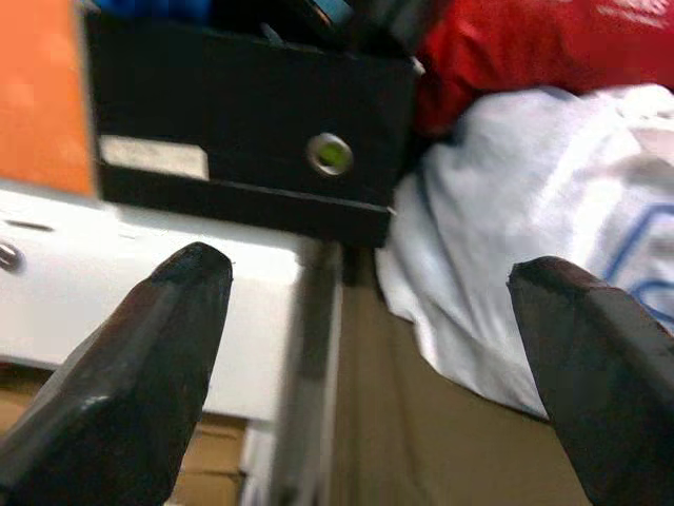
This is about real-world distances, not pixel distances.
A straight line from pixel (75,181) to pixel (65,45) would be 8.7 cm long.
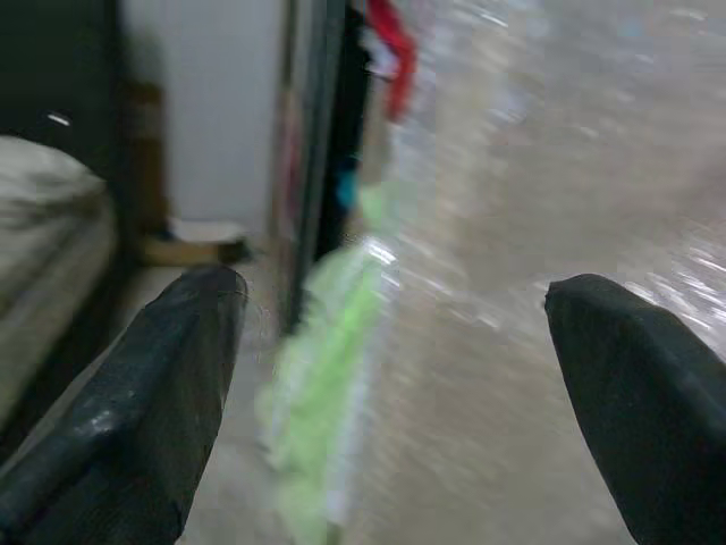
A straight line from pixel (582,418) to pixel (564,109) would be 8.7 cm long.
